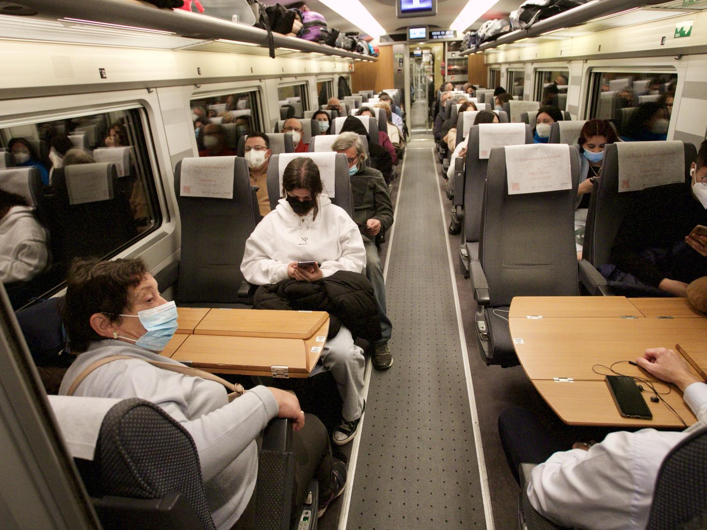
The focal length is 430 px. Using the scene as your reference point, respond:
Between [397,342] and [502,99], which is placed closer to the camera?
[397,342]

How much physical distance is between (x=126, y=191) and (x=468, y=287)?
3.05m

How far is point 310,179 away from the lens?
269cm

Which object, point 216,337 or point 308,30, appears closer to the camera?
point 216,337

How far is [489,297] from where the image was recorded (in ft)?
8.36

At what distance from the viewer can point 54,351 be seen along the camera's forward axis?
162cm

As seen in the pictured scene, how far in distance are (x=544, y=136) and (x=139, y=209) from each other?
174 inches

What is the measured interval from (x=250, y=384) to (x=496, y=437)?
146 centimetres

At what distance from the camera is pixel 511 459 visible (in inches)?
65.3

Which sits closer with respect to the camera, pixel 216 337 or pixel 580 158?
pixel 216 337

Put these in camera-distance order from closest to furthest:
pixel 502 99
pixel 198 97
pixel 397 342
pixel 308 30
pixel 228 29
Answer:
pixel 228 29
pixel 397 342
pixel 198 97
pixel 308 30
pixel 502 99

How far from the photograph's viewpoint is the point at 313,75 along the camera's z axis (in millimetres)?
9437

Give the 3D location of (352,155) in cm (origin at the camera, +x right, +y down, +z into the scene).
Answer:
(-1, -100, 389)

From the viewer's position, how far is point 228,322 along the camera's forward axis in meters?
2.18

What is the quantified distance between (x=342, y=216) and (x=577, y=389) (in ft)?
5.74

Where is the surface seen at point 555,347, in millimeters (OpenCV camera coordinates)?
(832, 340, 1763)

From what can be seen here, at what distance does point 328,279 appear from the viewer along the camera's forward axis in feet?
8.35

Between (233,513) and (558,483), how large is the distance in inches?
39.5

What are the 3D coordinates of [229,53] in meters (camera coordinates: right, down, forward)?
(-1.41, -2.39, 4.81)

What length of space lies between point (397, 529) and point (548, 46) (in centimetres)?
723

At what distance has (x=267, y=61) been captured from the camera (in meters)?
6.24

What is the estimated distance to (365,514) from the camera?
82.8 inches

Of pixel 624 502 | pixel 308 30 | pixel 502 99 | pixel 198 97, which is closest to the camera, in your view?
pixel 624 502
